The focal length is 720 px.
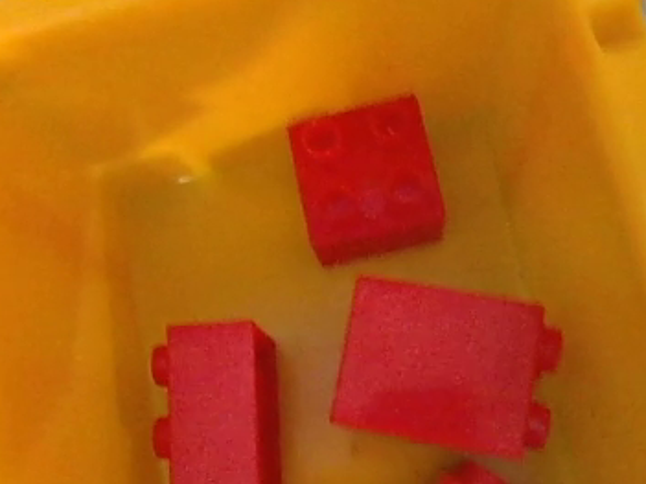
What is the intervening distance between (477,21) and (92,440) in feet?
0.373

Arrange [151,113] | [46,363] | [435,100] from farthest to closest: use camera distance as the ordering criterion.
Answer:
[435,100], [151,113], [46,363]

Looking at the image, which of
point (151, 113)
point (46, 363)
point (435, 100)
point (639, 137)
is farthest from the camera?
point (435, 100)

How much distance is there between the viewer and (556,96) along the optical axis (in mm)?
129

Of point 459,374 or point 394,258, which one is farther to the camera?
point 394,258

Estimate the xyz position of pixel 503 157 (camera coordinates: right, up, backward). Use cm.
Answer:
(4.3, 2.0, -17.7)

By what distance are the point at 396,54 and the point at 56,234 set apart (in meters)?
0.081

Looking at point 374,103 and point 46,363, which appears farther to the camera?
point 374,103

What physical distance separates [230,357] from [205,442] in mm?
19

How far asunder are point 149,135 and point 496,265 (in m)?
0.089

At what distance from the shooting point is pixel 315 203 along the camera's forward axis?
0.170 metres

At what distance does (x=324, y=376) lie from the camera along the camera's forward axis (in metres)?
0.178

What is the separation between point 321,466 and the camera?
172 mm

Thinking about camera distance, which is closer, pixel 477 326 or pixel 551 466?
pixel 477 326

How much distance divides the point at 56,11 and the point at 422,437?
0.104 m

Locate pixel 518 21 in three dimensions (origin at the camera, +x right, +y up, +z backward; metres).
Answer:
(0.036, 0.040, -0.140)

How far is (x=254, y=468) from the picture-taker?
14.4 centimetres

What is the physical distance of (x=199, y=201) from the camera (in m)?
0.192

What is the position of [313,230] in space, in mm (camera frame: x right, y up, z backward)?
(-2, 2, -168)

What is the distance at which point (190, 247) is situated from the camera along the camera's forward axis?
19.0 cm

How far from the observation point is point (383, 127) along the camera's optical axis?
172 mm

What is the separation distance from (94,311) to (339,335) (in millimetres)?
60

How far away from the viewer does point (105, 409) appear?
15.2 centimetres
